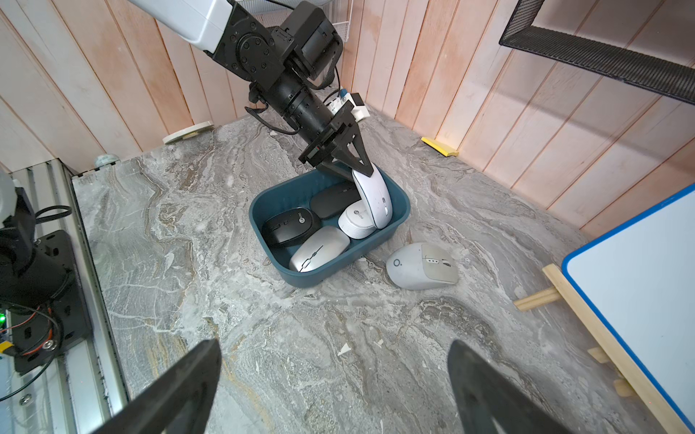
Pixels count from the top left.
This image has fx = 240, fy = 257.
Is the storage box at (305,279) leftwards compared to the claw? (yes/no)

Yes

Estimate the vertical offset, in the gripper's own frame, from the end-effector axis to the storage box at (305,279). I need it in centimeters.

Down: 13.2 centimeters

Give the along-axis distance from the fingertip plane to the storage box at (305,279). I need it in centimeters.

19.4 centimeters

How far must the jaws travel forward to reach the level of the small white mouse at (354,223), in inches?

11.9 inches

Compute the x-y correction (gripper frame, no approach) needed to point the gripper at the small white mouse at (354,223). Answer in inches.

Right: 1.2 inches; down: 4.4 inches

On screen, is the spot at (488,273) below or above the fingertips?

Above

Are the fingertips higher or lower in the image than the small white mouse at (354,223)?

Lower

